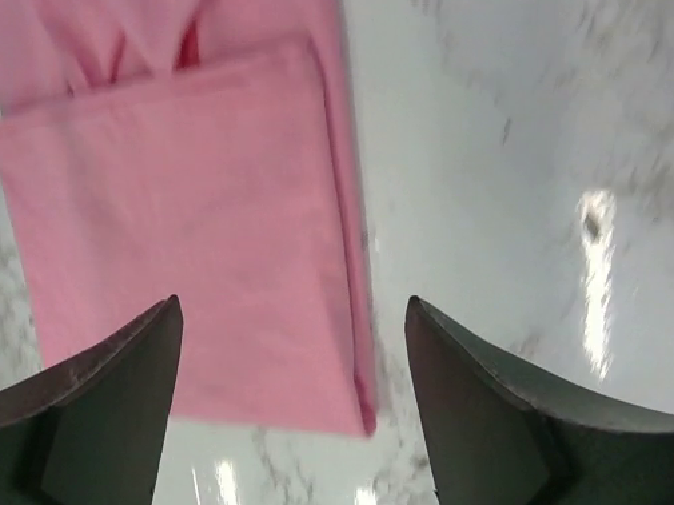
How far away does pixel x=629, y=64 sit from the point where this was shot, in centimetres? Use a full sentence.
By my estimate, pixel x=629, y=64 is 21.0cm from the camera.
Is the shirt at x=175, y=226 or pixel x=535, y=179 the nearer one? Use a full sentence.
Weighing the shirt at x=175, y=226 against pixel x=535, y=179 for camera distance, the nearer is pixel x=535, y=179.
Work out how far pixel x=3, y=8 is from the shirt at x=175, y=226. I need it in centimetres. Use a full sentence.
As the crow flies, pixel x=3, y=8 to the shirt at x=175, y=226 is 18.1cm.
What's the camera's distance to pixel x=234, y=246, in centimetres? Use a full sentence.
In this image, the depth of pixel x=234, y=246 is roughly 29.3cm.
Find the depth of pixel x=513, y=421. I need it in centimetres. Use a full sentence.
Looking through the camera, pixel x=513, y=421 is about 7.8cm away.
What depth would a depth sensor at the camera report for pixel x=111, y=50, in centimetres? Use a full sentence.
The depth at pixel x=111, y=50 is 28.6cm.
